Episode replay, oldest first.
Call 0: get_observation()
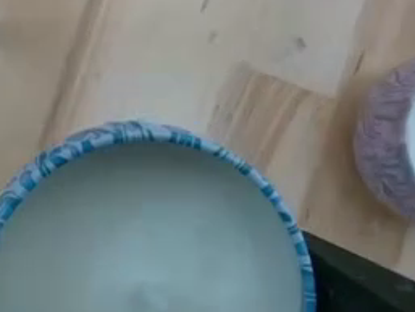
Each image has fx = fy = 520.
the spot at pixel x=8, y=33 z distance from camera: 17.5 cm
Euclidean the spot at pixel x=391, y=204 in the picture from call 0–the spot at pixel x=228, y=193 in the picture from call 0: 12.1 cm
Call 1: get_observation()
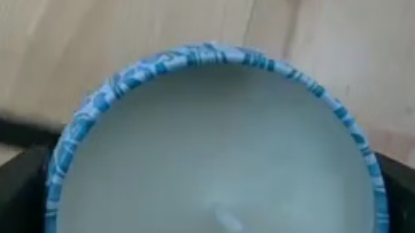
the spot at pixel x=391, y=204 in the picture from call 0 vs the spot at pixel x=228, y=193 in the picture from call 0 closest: The spot at pixel x=228, y=193 in the picture from call 0
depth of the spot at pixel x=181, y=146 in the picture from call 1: 8.5 cm
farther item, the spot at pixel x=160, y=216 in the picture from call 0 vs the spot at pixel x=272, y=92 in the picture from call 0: The spot at pixel x=272, y=92 in the picture from call 0
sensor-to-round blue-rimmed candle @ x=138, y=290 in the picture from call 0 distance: 8.3 cm
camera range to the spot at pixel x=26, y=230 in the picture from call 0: 7.9 cm
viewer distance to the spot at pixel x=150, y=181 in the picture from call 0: 8.4 cm
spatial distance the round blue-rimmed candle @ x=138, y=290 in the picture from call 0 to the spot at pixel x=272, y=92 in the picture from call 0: 13.2 cm
